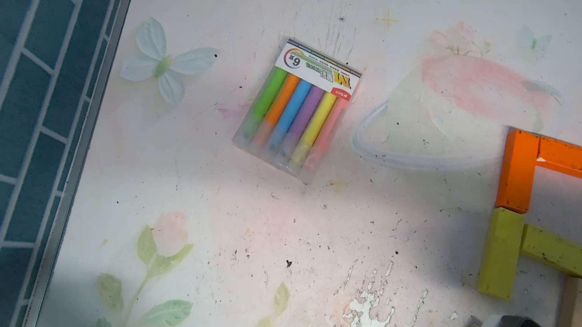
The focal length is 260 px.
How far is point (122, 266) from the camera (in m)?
0.284
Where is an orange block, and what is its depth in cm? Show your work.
Position in the image: (579, 162)
Edges: (572, 176), (581, 146)
Apparent span = √((581 − 572)² + (176 − 146)²) = 31 px
Real span ≈ 3.5 cm
Distance = focal length × real span / apparent span = 260 × 3.5 / 31 = 29.4 cm
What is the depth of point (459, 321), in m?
0.279
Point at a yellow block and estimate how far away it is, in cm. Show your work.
Position in the image: (574, 259)
Edges: (557, 269), (569, 241)
Apparent span = √((569 − 557)² + (269 − 241)²) = 30 px
Real span ≈ 3.2 cm
Distance = focal length × real span / apparent span = 260 × 3.2 / 30 = 27.7 cm
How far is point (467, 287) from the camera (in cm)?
28.5
